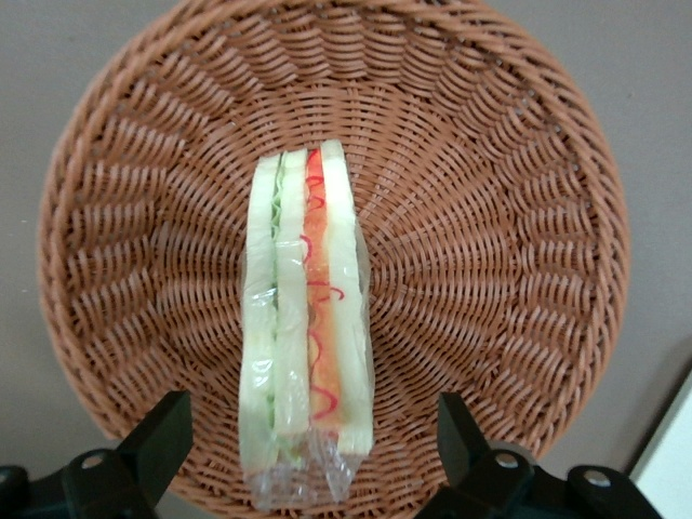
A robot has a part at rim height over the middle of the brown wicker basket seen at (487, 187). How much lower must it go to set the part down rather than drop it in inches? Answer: 1.8
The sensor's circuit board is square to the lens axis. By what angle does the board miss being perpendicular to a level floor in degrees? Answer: 79
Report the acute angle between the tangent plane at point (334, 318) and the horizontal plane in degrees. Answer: 33
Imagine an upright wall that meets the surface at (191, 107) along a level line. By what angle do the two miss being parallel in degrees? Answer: 28
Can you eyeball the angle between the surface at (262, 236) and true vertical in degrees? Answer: 50
